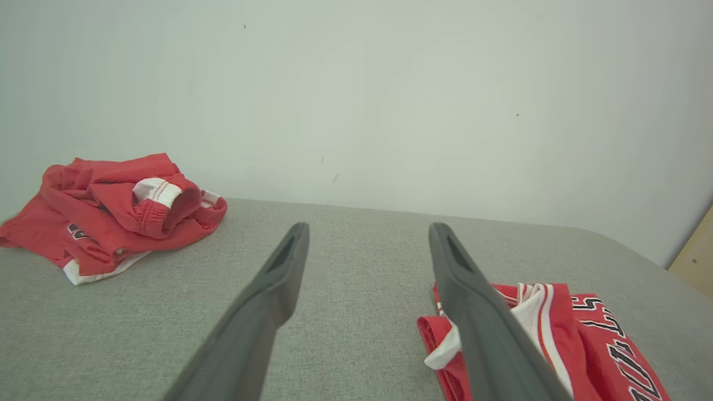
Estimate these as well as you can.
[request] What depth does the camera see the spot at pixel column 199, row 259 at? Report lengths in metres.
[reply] 0.306 m.
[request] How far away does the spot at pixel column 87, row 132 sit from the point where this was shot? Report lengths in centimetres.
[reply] 50.0 cm.
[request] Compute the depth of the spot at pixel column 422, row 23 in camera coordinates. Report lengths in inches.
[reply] 21.5 in.
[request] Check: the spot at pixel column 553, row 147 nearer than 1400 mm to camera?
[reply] Yes.
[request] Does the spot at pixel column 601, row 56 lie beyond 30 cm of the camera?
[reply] Yes.
